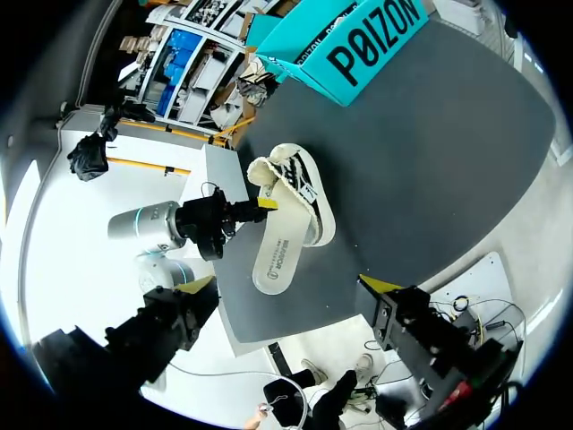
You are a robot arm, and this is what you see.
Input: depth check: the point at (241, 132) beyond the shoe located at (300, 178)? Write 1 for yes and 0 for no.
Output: 1
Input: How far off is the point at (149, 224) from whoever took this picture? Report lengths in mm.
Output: 278 mm
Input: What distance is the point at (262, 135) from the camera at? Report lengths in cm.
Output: 58.1 cm
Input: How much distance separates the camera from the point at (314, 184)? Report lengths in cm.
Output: 36.9 cm
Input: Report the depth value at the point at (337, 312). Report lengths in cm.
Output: 33.7 cm
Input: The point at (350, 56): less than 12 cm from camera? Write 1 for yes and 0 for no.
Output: 0
